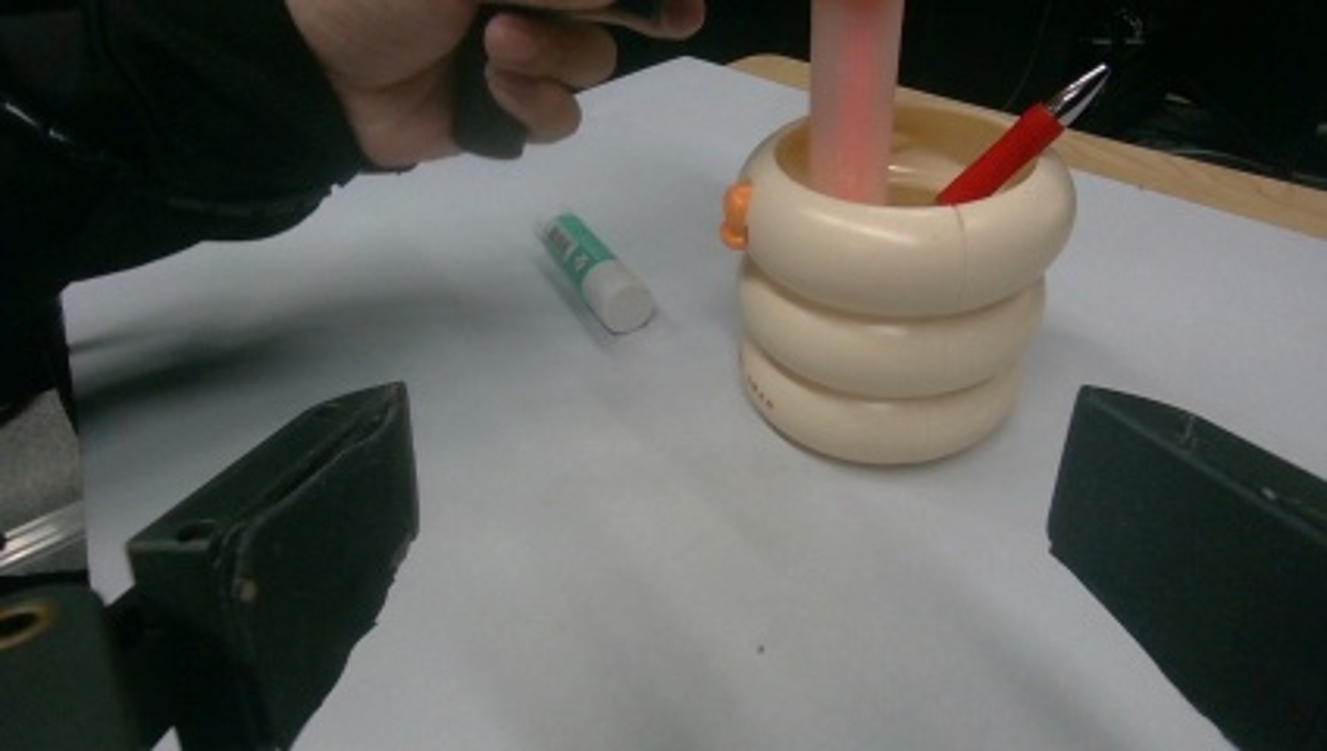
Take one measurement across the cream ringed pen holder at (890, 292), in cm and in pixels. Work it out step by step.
Actual span ≈ 12.7 cm
Edges: (822, 453), (932, 107)
Span in pixels = √((932 − 822)² + (453 − 107)²) = 363 px
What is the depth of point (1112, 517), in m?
0.078
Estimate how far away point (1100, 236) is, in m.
0.337
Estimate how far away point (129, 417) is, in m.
0.306
